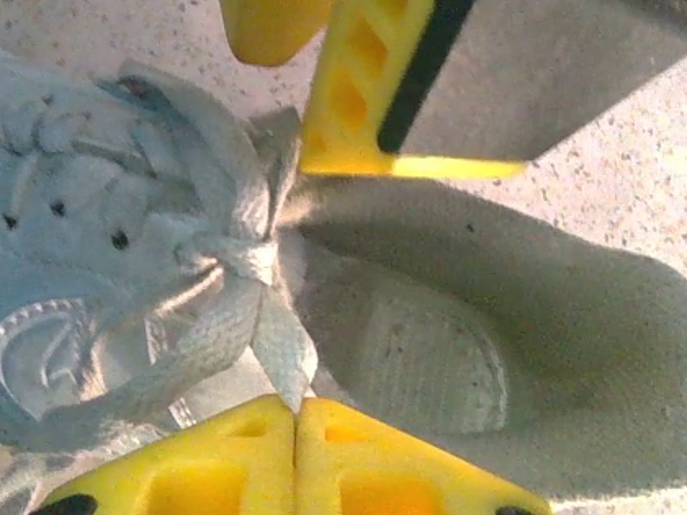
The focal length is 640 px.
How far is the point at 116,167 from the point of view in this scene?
0.356 feet

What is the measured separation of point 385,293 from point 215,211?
10.4cm

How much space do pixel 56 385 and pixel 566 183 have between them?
0.223 m

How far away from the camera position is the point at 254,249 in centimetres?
9.8

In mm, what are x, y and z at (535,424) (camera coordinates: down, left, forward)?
(36, -42, 146)

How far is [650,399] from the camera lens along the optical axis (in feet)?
0.437

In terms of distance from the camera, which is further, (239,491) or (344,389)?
(344,389)

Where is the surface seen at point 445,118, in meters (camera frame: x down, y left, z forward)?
(-0.019, -0.014, 0.088)

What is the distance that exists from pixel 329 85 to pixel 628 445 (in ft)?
0.297

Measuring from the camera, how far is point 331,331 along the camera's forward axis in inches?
7.93

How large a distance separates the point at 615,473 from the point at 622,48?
0.269ft

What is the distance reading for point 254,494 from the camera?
0.068 m

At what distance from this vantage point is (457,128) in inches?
3.59

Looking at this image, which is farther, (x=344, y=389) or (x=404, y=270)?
(x=344, y=389)

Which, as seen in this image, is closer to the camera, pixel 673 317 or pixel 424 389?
pixel 673 317

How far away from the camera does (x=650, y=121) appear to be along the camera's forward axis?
0.307 m

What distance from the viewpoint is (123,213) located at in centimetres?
10.7
